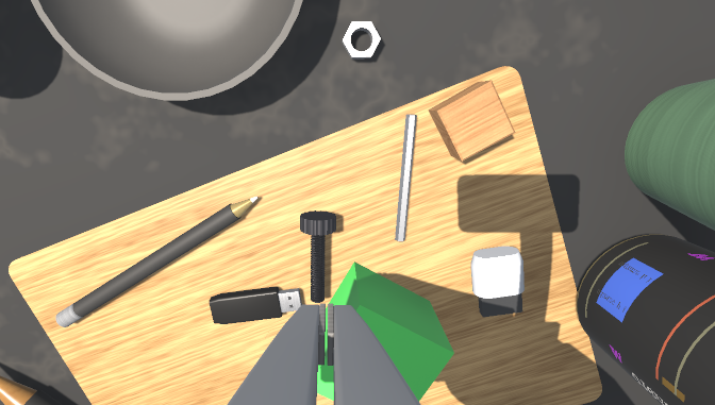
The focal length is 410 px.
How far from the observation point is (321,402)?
0.255 m

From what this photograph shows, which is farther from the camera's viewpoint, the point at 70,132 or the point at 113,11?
the point at 70,132

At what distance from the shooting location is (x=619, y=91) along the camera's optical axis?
8.69 inches

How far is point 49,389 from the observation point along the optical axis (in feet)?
0.802

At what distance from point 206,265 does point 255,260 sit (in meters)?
0.028

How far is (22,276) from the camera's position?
22.4cm

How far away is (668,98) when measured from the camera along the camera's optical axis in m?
0.211

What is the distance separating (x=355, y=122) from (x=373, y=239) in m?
0.065

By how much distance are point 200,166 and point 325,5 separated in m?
0.104

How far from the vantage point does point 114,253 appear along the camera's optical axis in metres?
0.224

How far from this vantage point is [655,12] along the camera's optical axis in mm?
212

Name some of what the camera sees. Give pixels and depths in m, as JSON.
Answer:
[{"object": "nut", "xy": [368, 30], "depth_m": 0.197}, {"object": "bolt", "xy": [317, 230], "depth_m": 0.208}, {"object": "plug", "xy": [253, 304], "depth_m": 0.228}, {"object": "cube", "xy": [394, 327], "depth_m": 0.188}, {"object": "block", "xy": [471, 120], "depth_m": 0.197}, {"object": "pen", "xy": [153, 262], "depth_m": 0.216}]

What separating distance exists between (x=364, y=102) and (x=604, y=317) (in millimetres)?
165

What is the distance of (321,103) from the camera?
21.2cm

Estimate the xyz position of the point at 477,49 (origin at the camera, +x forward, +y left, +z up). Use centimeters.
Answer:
(21.1, -5.9, 7.7)

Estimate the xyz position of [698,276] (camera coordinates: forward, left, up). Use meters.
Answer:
(0.190, -0.147, -0.032)

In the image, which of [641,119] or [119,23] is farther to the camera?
[641,119]
